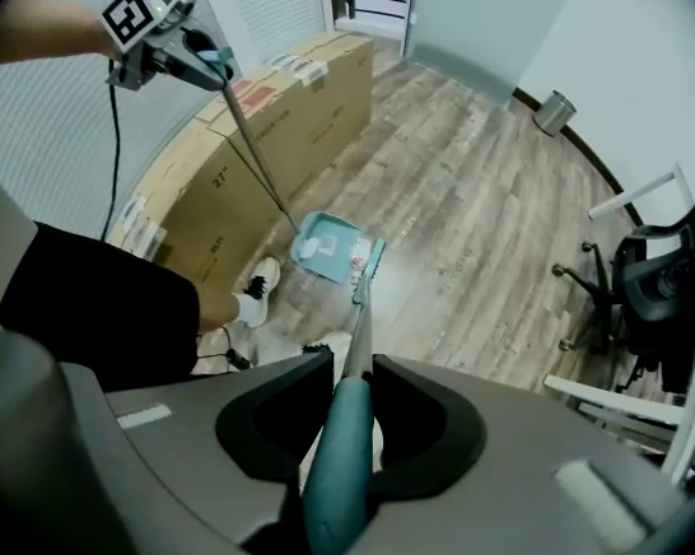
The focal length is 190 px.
[request] Could you estimate how far point (472, 134) is from the camera?
[reply] 0.821 m
[request] Which is farther away in this picture, point (225, 312) or point (280, 337)?
[reply] point (280, 337)
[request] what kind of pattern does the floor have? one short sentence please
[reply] it has a wood-grain plank pattern in greyish brown.
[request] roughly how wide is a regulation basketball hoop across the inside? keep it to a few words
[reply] about 18 inches (46 cm)
[request] In this picture, how far from the camera is the dustpan at (330, 246)?
[reply] 0.782 m
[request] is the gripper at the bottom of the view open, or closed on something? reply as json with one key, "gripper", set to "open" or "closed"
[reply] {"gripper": "closed"}
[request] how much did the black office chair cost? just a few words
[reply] can't tell from the photo
